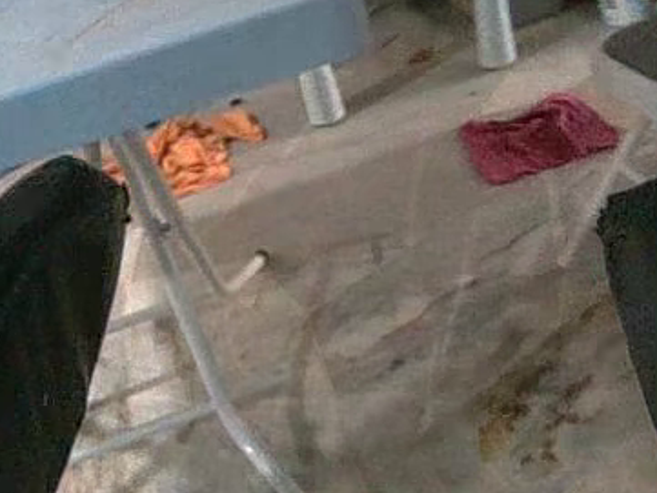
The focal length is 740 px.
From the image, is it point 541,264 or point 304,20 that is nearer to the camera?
point 304,20

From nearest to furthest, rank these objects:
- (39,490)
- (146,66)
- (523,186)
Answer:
1. (39,490)
2. (146,66)
3. (523,186)

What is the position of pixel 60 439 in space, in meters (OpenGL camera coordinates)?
(-0.028, -0.020, -0.078)

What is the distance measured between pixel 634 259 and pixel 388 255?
1144 millimetres

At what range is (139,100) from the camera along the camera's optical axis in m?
0.390

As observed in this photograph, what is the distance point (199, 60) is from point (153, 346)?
890mm

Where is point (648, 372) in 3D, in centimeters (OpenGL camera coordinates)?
(4.0, -1.5, -9.5)

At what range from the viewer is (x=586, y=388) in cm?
97.5

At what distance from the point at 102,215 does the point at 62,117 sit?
1.052 ft

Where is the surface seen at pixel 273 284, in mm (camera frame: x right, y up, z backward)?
(-92, -62, -1249)

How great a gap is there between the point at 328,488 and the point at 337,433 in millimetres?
76

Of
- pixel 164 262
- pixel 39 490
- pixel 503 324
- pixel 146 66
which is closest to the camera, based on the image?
pixel 39 490

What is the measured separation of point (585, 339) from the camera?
1.028m

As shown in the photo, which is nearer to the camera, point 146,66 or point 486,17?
point 146,66

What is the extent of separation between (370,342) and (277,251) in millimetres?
282

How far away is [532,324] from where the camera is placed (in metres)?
1.065

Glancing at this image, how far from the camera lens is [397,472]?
37.51 inches

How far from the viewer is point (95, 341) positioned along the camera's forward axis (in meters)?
0.089

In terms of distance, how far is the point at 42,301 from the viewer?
72 millimetres

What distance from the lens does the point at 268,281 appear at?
126.0 cm

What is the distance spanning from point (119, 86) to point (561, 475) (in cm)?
73.8

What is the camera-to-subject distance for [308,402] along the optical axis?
1057mm

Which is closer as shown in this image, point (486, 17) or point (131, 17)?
point (131, 17)
